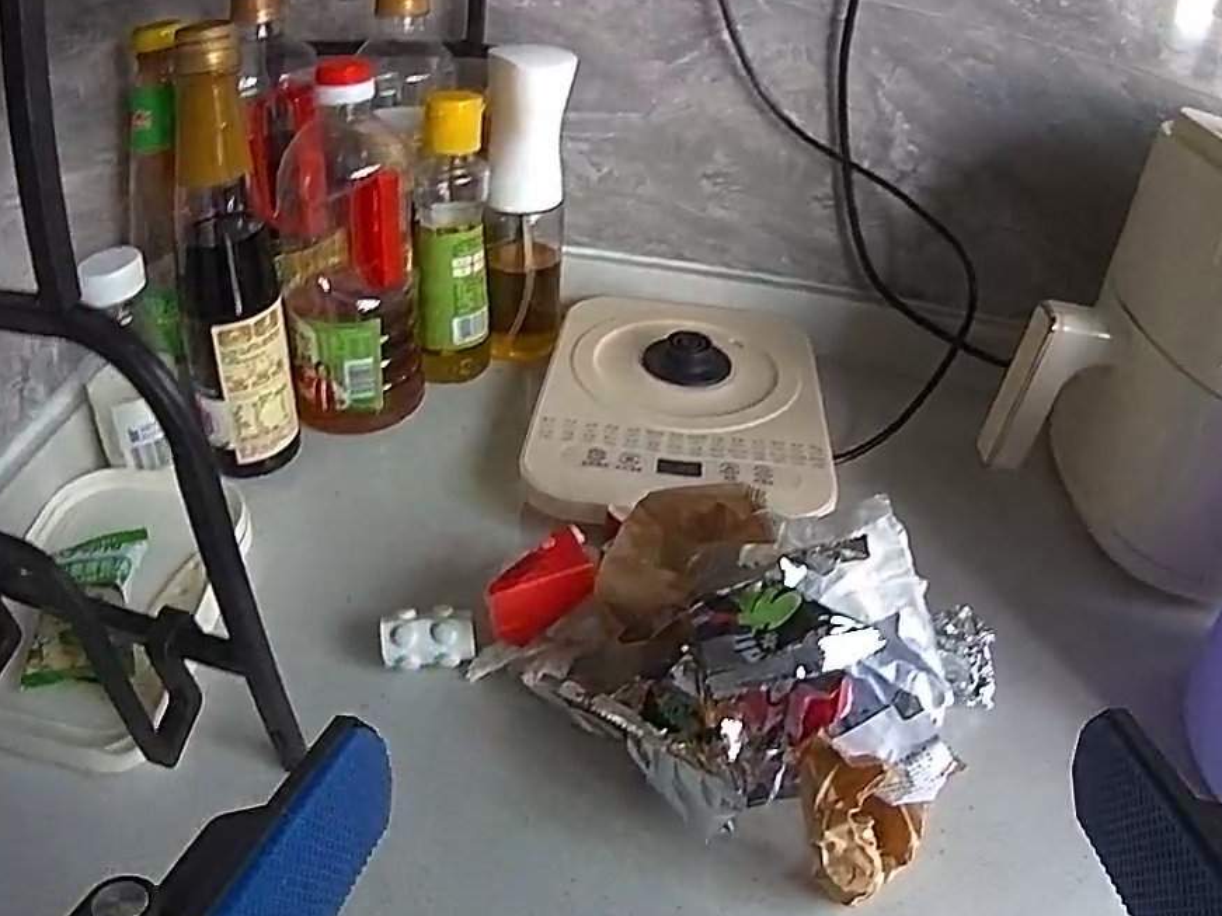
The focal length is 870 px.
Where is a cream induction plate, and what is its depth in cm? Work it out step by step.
Pixel: (681, 411)
Edges: (533, 407), (824, 407)
Size in the image = 824 - 533 = 291 px
Actual size ≈ 17.2 cm
Distance = focal length × actual size / size in the image = 870 × 17.2 / 291 = 51.4 cm
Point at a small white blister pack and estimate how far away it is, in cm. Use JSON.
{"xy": [431, 638], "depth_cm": 35.0}
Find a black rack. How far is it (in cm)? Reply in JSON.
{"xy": [28, 173], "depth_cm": 15.6}
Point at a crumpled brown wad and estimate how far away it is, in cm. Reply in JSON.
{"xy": [863, 825], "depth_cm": 29.2}
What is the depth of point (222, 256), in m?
0.364
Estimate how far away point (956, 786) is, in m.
0.350
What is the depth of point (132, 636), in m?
0.262
